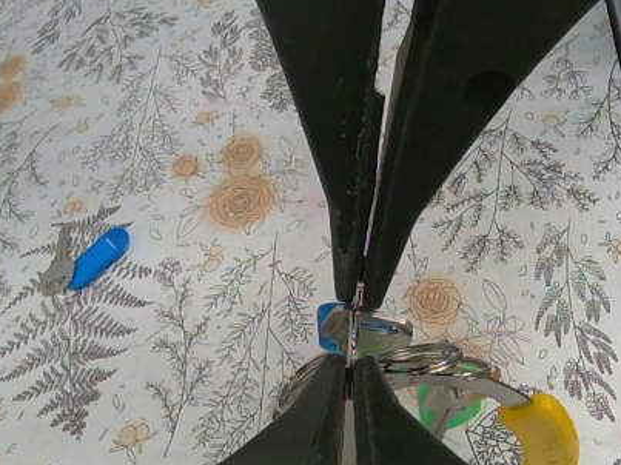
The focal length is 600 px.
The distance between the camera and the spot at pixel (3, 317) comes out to 37 centimetres.
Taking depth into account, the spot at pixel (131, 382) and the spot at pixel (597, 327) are 24 centimetres apart.
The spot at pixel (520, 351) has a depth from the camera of 27 centimetres.
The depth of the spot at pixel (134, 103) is 47 centimetres.
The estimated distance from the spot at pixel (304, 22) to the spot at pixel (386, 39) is 37 centimetres.
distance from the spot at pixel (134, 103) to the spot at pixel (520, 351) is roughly 34 centimetres
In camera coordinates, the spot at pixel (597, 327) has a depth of 27 centimetres.
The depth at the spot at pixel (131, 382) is 32 centimetres.
